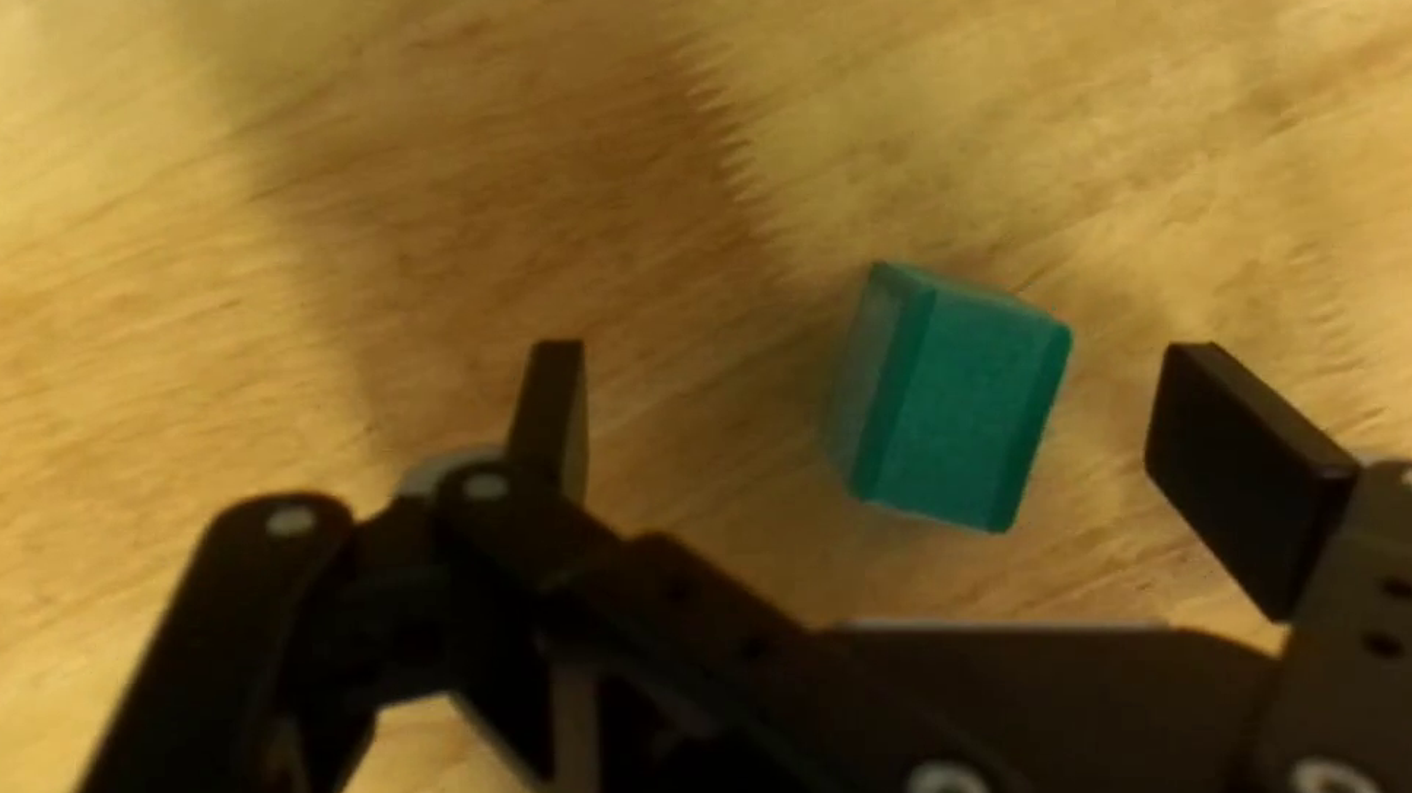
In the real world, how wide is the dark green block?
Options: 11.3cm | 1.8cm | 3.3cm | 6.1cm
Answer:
3.3cm
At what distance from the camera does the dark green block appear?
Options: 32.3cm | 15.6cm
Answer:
15.6cm
